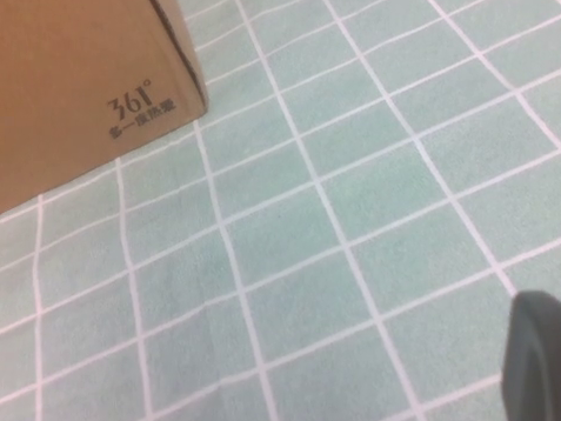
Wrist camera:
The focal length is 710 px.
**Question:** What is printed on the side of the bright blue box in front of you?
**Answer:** The box is brown, not blue; it reads 361°.

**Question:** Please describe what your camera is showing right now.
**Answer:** A brown cardboard box with dark printing sits at the upper left on a pale green cloth with a white grid pattern, and a dark gripper finger shows at the lower right edge.

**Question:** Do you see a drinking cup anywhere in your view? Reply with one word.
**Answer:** No

**Question:** Which lies at a shorter distance from the camera: the point at column 189, row 398 or the box at column 26, row 71? Answer in a sentence.
**Answer:** In the depth comparison of the point at column 189, row 398 and the box at column 26, row 71, the closer one is the point at column 189, row 398.

**Question:** What's the camera's distance to the point at column 194, row 101? Answer in a sentence.
**Answer:** The point at column 194, row 101 lies at roughly 36cm from the camera.

